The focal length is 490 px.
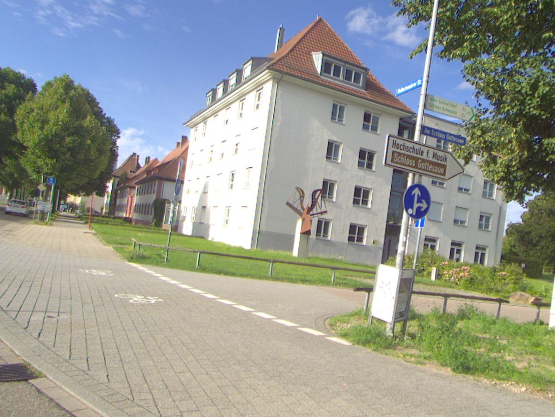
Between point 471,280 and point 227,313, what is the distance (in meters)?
21.6

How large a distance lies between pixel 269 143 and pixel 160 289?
22.8 meters

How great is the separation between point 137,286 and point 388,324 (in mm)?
5608

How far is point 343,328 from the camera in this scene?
27.9 ft

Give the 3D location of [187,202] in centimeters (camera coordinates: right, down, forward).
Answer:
(-923, -53, 5185)

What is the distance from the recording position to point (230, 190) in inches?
1531

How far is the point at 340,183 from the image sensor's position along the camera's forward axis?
35.0m

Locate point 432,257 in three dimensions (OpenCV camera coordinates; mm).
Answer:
(9836, 2952, 29795)

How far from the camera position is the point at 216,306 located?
31.2 ft

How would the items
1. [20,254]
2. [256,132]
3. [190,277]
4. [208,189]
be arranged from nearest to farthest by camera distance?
[190,277]
[20,254]
[256,132]
[208,189]

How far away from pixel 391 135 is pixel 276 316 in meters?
3.86

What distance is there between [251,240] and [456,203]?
18.0 meters

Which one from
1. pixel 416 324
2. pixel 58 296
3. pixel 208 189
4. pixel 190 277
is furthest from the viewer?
pixel 208 189

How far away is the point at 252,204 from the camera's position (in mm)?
33239

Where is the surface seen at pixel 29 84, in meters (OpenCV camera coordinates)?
(-33.02, -15.79, 70.10)

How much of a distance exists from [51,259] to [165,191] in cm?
5673

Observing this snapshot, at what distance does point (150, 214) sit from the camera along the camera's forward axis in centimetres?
7408

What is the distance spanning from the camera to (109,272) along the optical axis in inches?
521

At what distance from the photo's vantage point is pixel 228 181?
39368 millimetres

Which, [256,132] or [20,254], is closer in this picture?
[20,254]

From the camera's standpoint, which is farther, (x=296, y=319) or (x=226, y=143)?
(x=226, y=143)

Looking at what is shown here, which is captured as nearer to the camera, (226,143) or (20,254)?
(20,254)

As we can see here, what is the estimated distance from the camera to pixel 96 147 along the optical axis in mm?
38475
